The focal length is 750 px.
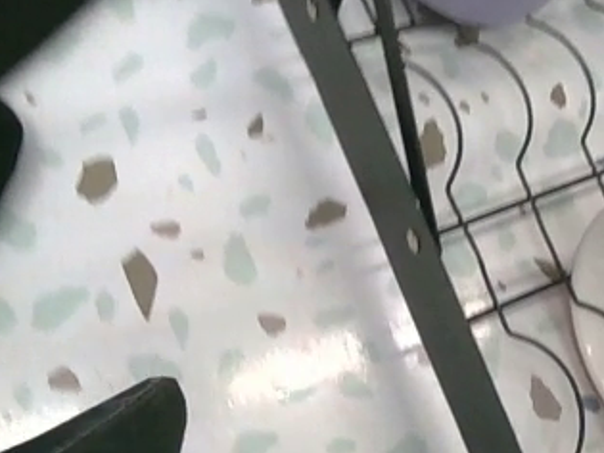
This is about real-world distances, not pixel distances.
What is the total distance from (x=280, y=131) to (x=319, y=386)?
4.35 inches

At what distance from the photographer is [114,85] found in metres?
0.329

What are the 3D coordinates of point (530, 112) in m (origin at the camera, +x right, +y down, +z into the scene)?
(0.108, -0.054, 0.345)

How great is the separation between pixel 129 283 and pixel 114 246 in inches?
0.62

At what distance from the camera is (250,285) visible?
310 millimetres

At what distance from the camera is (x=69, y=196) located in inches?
12.33

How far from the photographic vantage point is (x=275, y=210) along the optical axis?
32.1 cm

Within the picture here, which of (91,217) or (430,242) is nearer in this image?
(430,242)

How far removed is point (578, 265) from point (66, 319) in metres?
0.203

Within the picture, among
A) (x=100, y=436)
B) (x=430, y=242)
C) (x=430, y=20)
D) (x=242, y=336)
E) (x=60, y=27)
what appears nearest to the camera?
(x=100, y=436)

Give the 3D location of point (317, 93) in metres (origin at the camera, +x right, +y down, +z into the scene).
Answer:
(0.008, -0.059, 0.339)

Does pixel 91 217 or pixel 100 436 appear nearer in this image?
pixel 100 436

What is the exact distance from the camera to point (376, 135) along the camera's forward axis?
0.265 meters

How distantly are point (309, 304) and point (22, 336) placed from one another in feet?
0.351

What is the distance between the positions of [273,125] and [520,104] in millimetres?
117

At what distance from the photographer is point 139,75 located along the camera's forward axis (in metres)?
0.332

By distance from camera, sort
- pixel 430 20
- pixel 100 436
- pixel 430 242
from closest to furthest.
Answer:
pixel 100 436
pixel 430 242
pixel 430 20

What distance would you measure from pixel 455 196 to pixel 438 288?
0.282 ft

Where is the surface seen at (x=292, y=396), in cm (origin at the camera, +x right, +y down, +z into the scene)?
(-0.3, 6.7, 29.9)

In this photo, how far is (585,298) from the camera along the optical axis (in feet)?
0.991

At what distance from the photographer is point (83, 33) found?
0.334m

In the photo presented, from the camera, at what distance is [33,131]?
31.9 centimetres

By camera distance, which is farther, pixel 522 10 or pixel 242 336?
pixel 522 10
